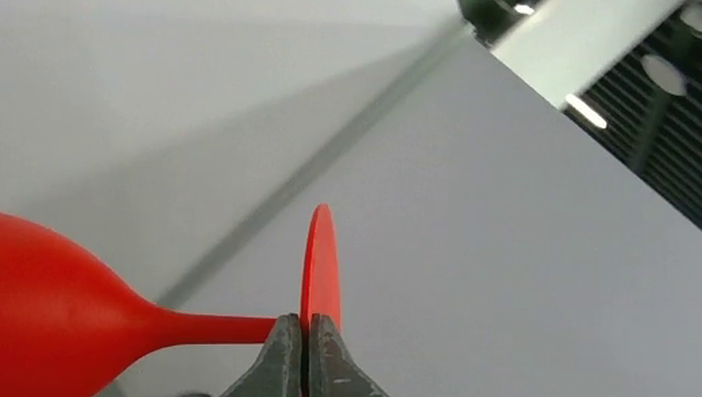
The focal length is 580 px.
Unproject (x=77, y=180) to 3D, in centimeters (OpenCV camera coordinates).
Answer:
(-37.3, -2.5, 77.7)

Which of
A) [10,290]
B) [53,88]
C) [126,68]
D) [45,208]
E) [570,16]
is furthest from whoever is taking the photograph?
[570,16]

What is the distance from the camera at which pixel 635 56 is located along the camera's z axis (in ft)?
9.094

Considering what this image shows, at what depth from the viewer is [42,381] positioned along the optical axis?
0.149 m

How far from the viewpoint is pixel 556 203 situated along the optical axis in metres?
0.956

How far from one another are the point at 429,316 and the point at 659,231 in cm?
36.9

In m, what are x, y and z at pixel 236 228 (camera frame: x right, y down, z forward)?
(-0.220, 0.059, 1.106)

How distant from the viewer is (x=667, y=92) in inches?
108.90

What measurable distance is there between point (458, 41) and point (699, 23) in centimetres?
159.8

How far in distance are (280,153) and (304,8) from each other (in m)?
0.282

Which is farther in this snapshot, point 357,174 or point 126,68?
point 357,174

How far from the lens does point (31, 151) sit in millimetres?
697

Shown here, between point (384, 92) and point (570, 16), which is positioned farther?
point (570, 16)

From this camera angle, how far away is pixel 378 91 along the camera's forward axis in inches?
42.63

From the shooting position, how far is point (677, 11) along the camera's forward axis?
2201mm

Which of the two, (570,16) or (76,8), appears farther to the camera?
(570,16)

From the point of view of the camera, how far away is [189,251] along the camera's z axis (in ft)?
3.513

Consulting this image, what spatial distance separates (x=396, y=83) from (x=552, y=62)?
32.72 inches

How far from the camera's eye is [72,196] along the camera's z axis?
0.788 meters

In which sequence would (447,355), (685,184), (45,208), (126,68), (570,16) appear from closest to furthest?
(126,68)
(45,208)
(447,355)
(570,16)
(685,184)

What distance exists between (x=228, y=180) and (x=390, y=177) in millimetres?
287

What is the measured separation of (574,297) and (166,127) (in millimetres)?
659

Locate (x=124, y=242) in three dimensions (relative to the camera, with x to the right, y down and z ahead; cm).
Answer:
(-37.1, 7.2, 93.1)
